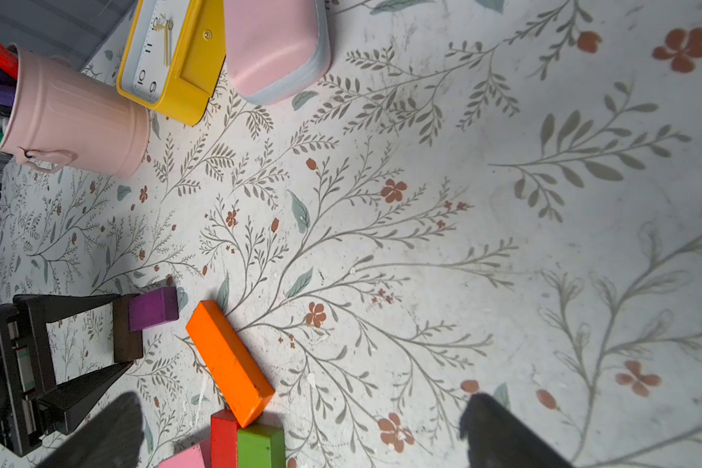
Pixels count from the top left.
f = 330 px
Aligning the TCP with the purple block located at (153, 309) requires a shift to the left.
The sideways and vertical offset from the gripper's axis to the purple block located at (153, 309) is 144 mm to the left and 115 mm down.
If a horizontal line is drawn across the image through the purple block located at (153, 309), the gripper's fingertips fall below it.
